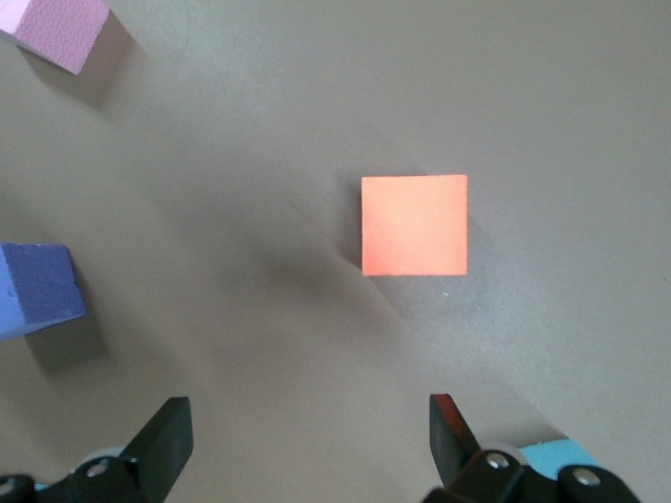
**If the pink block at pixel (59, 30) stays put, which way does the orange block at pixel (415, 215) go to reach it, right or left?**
left

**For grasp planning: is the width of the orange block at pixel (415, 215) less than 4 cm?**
no

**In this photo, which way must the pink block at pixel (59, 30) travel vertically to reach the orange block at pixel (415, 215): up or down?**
down

